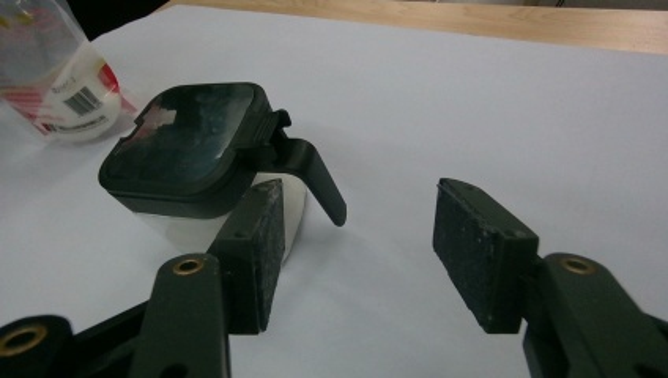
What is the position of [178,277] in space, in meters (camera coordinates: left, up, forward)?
(0.029, -0.017, 0.064)

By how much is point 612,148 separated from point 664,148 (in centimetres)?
2.4

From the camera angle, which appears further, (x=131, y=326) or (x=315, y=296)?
(x=315, y=296)

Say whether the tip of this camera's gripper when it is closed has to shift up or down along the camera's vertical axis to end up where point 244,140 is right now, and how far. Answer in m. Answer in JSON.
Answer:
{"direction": "up", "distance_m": 0.028}

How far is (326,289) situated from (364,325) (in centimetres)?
3.0

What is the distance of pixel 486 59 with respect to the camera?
282 mm

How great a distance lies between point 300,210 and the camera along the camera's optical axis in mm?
231

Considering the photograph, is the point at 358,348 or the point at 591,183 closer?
the point at 358,348

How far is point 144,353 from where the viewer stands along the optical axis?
0.160 feet

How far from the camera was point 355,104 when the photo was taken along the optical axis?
286 mm

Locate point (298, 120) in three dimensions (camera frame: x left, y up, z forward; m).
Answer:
(0.030, 0.058, 0.291)

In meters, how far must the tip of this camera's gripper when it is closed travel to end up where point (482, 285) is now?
0.05

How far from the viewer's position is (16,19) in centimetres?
26.1

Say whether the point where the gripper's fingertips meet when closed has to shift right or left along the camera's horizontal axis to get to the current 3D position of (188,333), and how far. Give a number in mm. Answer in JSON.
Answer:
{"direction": "left", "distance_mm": 31}

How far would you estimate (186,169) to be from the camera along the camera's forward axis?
0.15m

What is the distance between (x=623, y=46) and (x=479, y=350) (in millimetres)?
285

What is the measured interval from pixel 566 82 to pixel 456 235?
22.4 cm

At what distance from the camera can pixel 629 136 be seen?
20.6cm

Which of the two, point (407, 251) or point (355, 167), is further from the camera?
point (355, 167)

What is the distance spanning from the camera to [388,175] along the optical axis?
9.15 inches

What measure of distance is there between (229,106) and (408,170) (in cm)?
12.2

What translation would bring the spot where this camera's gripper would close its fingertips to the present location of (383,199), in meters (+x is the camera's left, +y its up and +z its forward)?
(-0.024, 0.000, 0.110)

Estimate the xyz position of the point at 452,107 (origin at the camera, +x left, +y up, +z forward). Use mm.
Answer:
(-90, 61, 257)

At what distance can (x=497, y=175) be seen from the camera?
21.2cm

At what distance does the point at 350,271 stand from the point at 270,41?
0.30 metres

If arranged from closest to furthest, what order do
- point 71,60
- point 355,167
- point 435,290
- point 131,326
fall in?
1. point 131,326
2. point 435,290
3. point 355,167
4. point 71,60

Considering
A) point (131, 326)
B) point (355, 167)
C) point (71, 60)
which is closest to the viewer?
point (131, 326)
